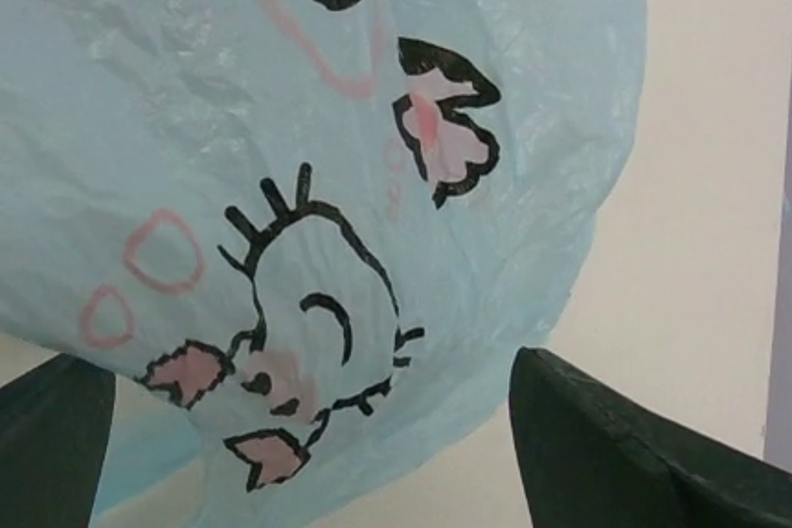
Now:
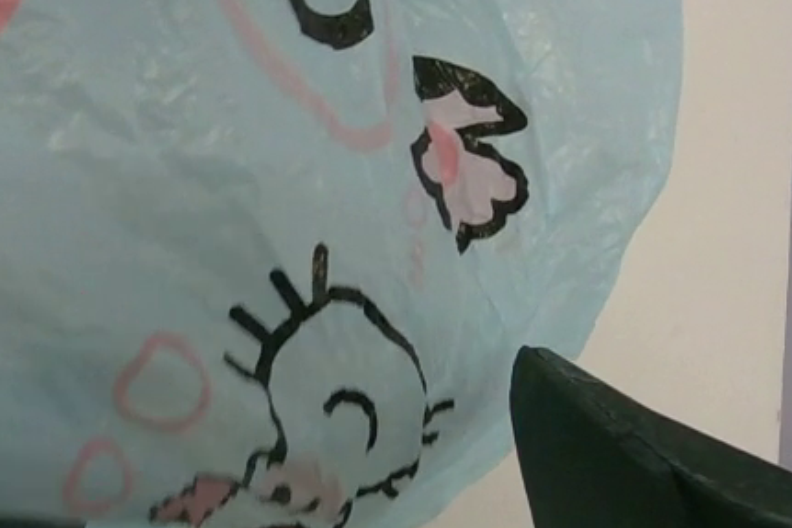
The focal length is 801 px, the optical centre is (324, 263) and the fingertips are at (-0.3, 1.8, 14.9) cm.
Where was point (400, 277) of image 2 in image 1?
[377, 209]
